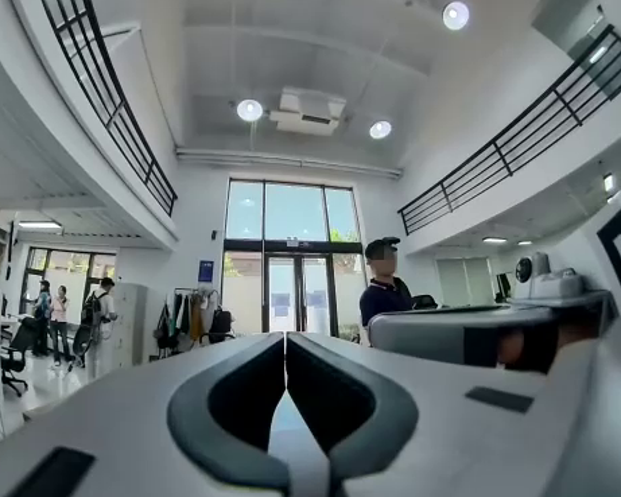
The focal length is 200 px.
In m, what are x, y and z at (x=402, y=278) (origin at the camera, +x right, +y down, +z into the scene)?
(2.499, 0.826, 5.398)

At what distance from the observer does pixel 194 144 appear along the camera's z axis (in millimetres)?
4564

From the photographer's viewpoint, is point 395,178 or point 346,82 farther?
point 395,178

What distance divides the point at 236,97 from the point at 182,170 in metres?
2.366

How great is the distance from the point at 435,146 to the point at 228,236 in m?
5.745

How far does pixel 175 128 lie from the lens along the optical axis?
3587 mm

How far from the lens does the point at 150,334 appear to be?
3293 mm

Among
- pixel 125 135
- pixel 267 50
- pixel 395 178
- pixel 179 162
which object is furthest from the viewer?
pixel 395 178

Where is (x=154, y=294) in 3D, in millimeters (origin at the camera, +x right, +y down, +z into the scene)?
(-3246, 1043, 3517)

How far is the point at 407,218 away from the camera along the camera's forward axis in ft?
18.869

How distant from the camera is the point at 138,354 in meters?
2.988

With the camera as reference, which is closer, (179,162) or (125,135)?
(125,135)

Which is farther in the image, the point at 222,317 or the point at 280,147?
the point at 280,147

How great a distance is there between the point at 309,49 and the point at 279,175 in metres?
3.203

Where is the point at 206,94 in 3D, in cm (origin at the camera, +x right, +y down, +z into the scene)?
(-248.6, -380.0, 378.1)

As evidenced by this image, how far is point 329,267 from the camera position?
5177 millimetres

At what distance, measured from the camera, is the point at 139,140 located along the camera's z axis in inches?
93.44

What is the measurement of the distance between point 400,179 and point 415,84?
2.791 m

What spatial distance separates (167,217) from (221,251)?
1387 mm

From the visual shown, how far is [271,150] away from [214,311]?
14.058ft

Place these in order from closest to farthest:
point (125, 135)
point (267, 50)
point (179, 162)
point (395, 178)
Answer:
point (125, 135) → point (267, 50) → point (179, 162) → point (395, 178)

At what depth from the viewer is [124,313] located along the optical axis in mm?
2909

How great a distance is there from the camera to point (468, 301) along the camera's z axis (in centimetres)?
601.4
